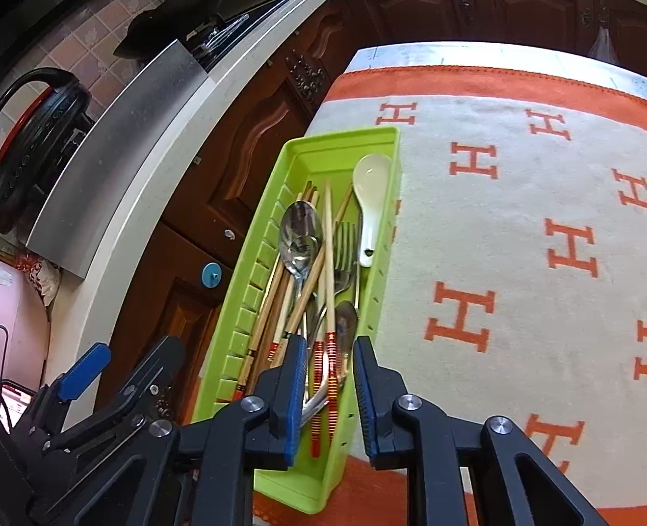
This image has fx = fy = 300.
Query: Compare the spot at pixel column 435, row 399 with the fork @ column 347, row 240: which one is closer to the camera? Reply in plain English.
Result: The spot at pixel column 435, row 399 is closer.
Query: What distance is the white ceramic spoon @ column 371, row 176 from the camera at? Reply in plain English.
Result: It's about 26.2 centimeters away.
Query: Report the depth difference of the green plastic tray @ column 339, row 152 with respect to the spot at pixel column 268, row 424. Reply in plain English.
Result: The green plastic tray @ column 339, row 152 is 20.9 centimeters farther back.
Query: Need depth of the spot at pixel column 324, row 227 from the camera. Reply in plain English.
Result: It's about 25.6 centimeters away.
